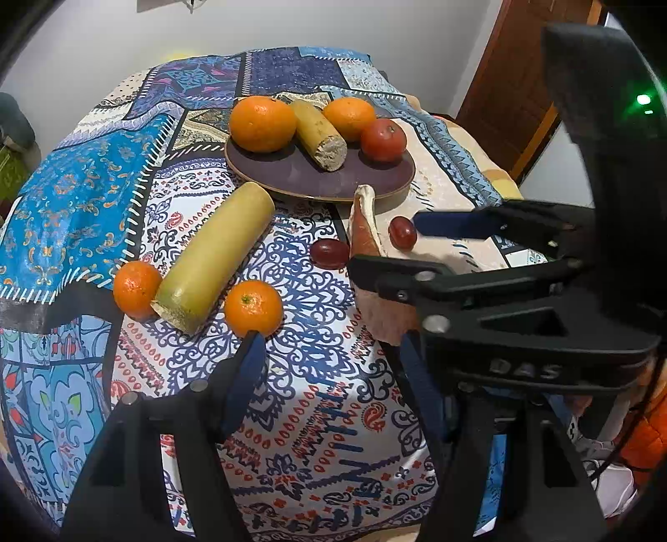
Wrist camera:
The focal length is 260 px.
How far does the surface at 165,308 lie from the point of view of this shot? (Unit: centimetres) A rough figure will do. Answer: 12 centimetres
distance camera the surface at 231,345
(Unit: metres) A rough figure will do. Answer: 0.14 metres
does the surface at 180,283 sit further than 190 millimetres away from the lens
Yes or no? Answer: no
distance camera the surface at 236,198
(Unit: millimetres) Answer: 163 millimetres
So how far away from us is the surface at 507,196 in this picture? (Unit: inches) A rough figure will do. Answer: 12 inches
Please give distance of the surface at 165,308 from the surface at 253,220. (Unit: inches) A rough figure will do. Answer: 3 inches
